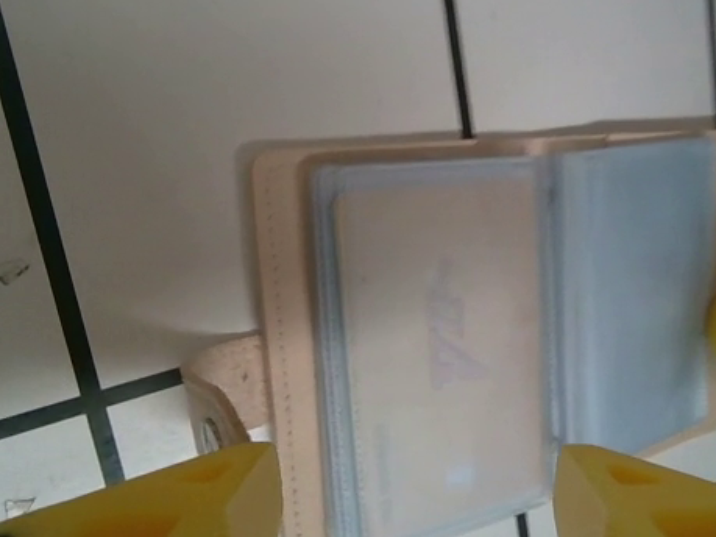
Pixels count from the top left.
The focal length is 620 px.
Operator: is the camera less than 300 millimetres away from the pale card at [434, 336]
1: Yes 2: No
Robot: 1
Operator: What's the z-distance of pixel [501, 32] from the camera?
1: 159 millimetres 2: 37 millimetres 3: 329 millimetres 4: 77 millimetres
Robot: 1
Operator: How far into the scene is pixel [30, 467], counting from the camera?
1: 129 millimetres 2: 34 millimetres 3: 18 millimetres 4: 67 millimetres
Robot: 1
Operator: Need the closer of pixel [106, 195] and pixel [370, 380] to the camera.
1: pixel [370, 380] 2: pixel [106, 195]
Robot: 2
Operator: For this image, determine the depth of pixel [579, 113].
1: 112 millimetres 2: 172 millimetres
Robot: 2
